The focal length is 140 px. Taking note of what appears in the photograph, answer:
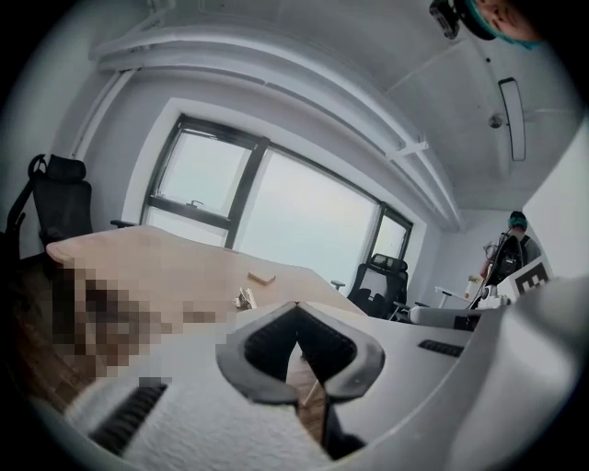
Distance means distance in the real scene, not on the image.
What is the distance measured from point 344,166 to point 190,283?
149.8 centimetres

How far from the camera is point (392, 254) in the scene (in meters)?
2.015

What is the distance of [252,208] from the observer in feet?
4.325

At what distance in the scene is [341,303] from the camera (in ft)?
2.171

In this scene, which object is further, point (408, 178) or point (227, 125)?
point (408, 178)

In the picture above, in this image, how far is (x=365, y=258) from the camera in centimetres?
175.5

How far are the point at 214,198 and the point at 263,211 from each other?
0.488 metres

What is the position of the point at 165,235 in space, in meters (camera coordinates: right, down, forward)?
(-0.841, 0.013, 0.708)

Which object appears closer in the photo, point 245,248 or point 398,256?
point 245,248

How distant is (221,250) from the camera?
88.4cm

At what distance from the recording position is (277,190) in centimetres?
137.1

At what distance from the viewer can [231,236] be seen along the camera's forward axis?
47.31 inches

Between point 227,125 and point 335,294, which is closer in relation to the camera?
point 335,294

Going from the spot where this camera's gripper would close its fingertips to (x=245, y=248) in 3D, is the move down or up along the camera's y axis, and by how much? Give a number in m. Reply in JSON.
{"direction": "down", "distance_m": 0.095}

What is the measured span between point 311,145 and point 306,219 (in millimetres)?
739

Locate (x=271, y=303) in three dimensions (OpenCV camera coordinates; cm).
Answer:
(-8.6, 26.1, 48.7)

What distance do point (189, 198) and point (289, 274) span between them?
1.160m

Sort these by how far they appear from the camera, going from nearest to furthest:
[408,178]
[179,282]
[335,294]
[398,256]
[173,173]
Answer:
1. [179,282]
2. [335,294]
3. [173,173]
4. [408,178]
5. [398,256]

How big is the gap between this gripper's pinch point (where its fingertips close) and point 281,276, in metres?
0.721

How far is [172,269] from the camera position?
0.432 meters

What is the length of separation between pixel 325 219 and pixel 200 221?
1.298 meters

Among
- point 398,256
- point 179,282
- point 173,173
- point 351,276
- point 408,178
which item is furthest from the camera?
point 398,256

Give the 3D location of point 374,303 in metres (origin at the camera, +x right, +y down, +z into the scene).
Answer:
(0.801, 0.701, 1.209)

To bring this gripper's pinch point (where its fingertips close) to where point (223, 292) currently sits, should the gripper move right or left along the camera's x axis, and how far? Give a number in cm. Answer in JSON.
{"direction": "left", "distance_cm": 26.1}

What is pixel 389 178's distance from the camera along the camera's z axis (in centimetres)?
139.2

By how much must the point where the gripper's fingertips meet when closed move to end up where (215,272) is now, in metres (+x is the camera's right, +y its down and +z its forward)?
(-0.361, 0.120, 0.450)

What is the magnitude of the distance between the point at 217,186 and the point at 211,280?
102.3 cm
